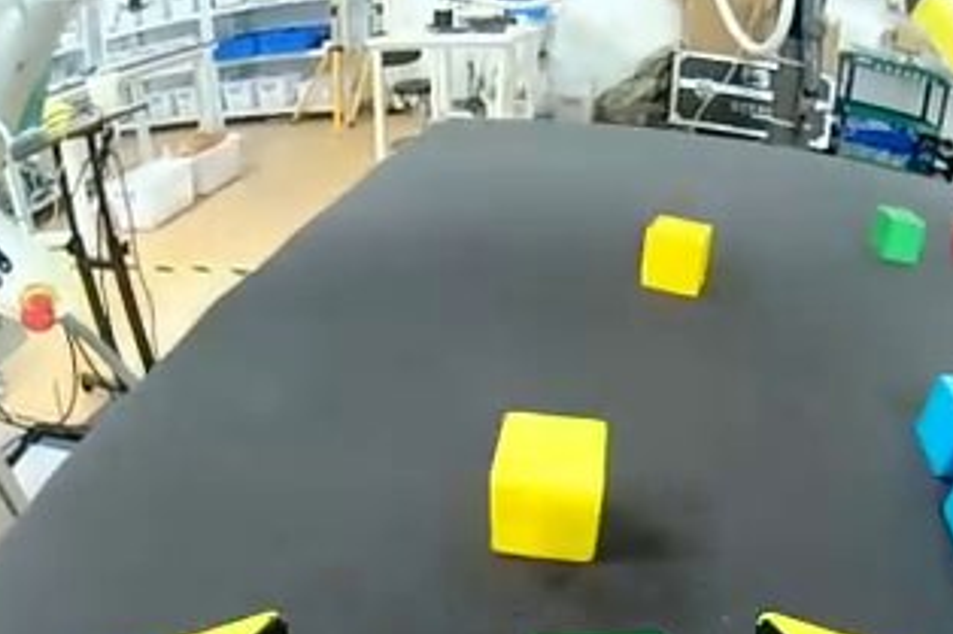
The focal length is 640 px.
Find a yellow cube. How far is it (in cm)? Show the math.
Location: (547, 465)
Opposite edges: (540, 555), (554, 416)
Size in pixels = √((554 - 540)² + (555 - 416)²) = 140 px
True size ≈ 4.0 cm
Depth = focal length × true size / size in pixels = 640 × 4.0 / 140 = 18.3 cm
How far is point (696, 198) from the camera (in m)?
0.451
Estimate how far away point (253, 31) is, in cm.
367.2
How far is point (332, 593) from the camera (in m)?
0.168
